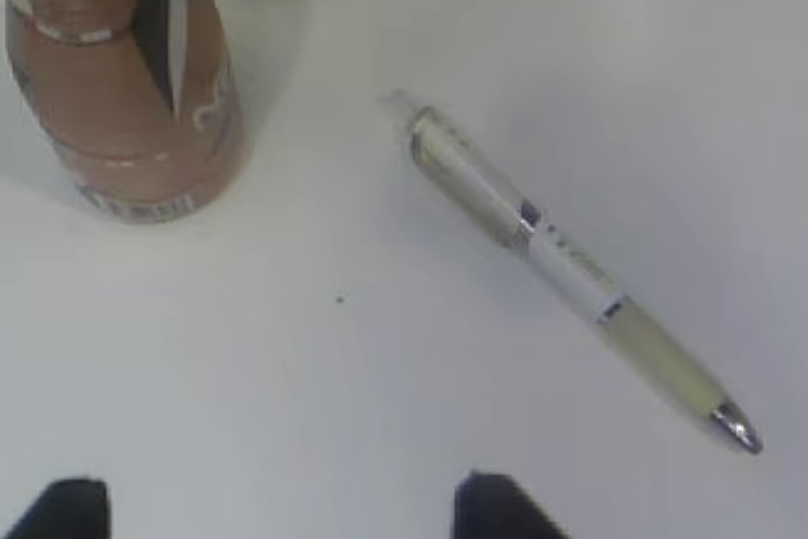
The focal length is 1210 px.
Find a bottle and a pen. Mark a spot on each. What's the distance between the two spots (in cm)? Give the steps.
Bottle: at (114, 23), depth ≈ 27.9 cm
Pen: at (438, 149), depth ≈ 37.4 cm
Gap in the image plane ≈ 9.1 cm
Depth gap = 37.4 - 27.9 = 9.5 cm
Distance = √(gap in the image plane² + depth gap²) = √(9.1² + 9.5²) = 13.2 cm
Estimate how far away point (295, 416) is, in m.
0.36
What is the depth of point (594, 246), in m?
0.37
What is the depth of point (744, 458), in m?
0.34
